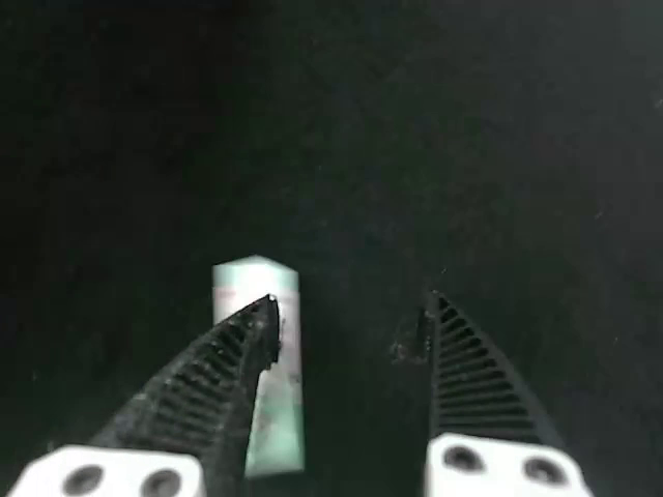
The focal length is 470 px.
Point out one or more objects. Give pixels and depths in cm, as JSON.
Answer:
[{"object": "flat mint-green bar", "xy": [255, 282], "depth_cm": 16.7}]

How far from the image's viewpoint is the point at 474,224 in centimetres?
19.6

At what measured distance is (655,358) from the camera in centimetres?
20.3

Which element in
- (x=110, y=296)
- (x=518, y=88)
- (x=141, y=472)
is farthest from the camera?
(x=518, y=88)

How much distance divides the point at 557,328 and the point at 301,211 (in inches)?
4.56

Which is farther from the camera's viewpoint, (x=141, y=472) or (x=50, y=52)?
(x=50, y=52)

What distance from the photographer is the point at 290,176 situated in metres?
0.18

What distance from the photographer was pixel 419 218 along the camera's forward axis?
0.19 m

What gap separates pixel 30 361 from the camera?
0.481ft

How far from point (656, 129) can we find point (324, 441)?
21.8 centimetres

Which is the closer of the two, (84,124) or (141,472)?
(141,472)

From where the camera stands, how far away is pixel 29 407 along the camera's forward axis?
14.4 cm

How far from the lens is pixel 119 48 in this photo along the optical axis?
0.18 meters

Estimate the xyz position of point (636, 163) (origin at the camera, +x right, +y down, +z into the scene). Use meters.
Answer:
(0.149, -0.039, 0.226)

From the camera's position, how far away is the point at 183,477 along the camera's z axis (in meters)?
0.07

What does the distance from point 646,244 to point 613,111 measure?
0.07 m

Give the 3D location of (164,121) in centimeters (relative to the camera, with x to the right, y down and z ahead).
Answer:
(-6.0, -4.6, 17.4)
